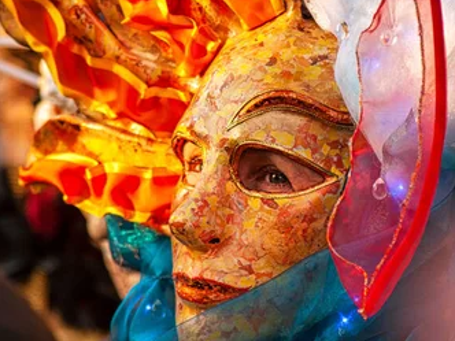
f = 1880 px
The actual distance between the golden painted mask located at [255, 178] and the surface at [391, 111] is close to 137mm.
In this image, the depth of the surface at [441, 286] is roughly 1058mm.
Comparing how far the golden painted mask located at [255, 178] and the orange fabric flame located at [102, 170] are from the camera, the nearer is the golden painted mask.
